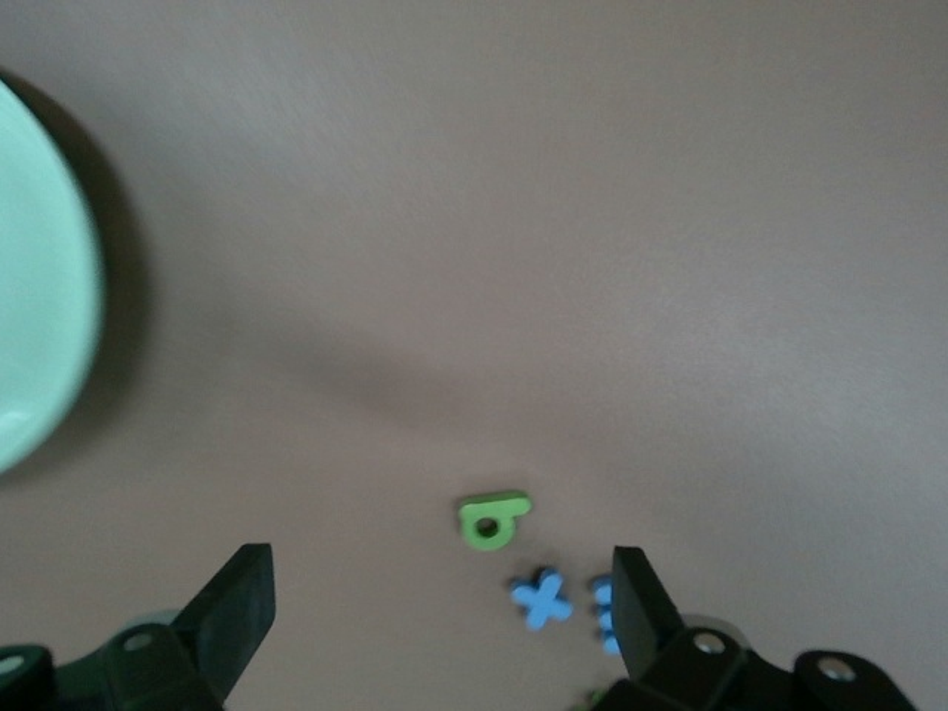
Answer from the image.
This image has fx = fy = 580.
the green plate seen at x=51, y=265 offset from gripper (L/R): left 17.7 cm
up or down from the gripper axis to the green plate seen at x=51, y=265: up
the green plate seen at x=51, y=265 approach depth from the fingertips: 9.3 cm
